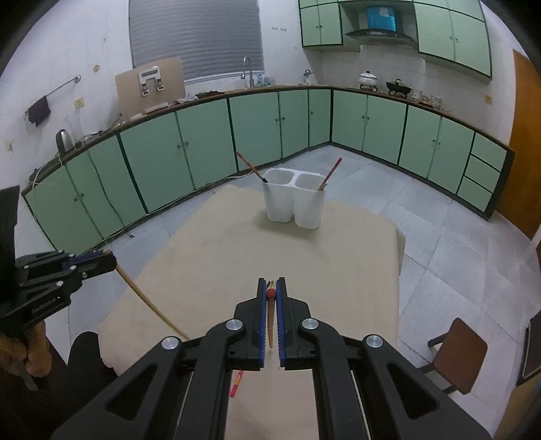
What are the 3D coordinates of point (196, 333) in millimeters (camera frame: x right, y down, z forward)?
(-135, 189, 331)

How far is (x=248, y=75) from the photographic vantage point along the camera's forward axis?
182.8 cm

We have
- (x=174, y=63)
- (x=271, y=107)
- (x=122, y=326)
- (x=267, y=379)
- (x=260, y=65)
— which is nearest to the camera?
(x=267, y=379)

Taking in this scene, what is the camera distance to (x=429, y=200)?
1.460 metres

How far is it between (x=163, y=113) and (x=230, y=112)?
1.791ft

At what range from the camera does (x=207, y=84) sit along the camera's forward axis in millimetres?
1647

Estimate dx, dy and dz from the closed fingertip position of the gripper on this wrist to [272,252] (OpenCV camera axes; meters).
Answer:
(0.003, 0.014, 0.343)

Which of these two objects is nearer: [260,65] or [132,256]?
[132,256]

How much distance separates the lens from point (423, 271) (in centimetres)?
94.6

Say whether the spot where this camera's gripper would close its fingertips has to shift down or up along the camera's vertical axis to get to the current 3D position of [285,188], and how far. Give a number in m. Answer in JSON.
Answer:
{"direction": "up", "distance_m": 0.130}

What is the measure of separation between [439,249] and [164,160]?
2.042 meters

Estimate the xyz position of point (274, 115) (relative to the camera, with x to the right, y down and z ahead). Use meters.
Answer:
(0.034, -1.054, 1.699)

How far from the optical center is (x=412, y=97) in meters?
1.400

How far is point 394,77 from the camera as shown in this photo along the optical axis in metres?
1.646

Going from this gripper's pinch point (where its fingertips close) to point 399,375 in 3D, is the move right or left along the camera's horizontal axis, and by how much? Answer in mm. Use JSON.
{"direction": "right", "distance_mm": 40}

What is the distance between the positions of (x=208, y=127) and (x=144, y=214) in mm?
845

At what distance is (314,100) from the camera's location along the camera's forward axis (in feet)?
6.295

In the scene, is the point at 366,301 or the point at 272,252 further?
the point at 272,252

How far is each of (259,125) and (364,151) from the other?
1.274 meters

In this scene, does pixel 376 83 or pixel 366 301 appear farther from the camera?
pixel 376 83

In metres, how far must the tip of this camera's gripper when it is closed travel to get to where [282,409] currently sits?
0.253

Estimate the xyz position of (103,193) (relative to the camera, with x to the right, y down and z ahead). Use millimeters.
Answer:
(-1182, -259, 1102)

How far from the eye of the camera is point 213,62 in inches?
60.08

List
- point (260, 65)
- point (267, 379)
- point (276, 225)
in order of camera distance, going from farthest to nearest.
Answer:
point (260, 65)
point (276, 225)
point (267, 379)

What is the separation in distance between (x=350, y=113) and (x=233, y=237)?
2237mm

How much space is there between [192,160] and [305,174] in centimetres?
129.1

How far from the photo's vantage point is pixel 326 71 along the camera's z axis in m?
2.311
